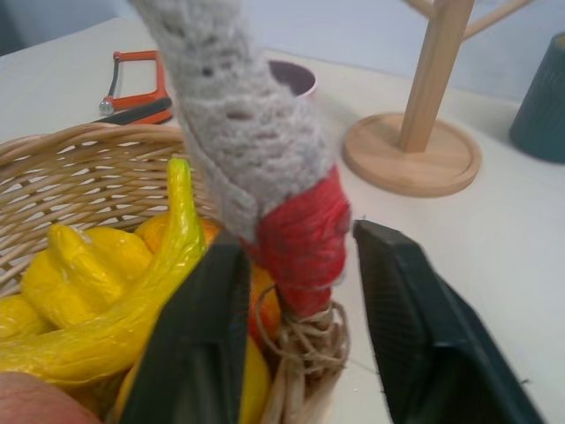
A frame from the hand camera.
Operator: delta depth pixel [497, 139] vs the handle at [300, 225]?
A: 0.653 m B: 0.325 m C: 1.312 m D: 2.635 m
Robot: B
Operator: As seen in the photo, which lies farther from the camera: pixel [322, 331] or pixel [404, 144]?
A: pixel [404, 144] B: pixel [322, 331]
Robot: A
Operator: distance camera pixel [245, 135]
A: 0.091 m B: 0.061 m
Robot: B
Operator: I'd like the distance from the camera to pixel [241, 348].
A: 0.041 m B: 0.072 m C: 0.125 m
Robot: B
